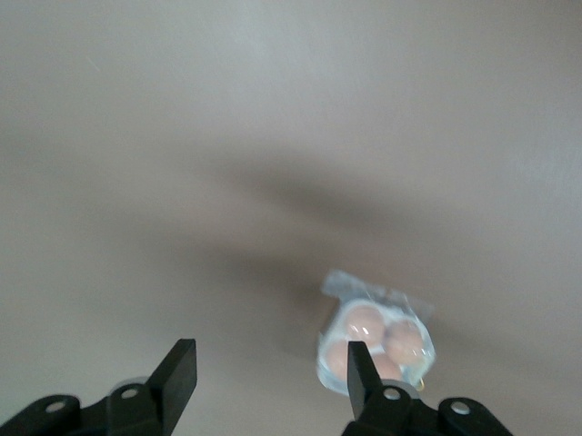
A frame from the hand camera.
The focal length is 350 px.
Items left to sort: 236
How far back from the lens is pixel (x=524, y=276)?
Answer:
0.398 meters
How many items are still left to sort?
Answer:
236 items
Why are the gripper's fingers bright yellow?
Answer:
The gripper's fingers are black, not yellow.
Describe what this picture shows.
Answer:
A black two-fingered gripper is above a plain greyish surface, with a clear plastic package of round, pinkish-brown items near its right finger.
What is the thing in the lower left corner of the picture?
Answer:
It is one of the black fingers of a gripper.
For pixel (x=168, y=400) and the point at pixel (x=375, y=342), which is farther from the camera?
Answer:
the point at pixel (x=375, y=342)
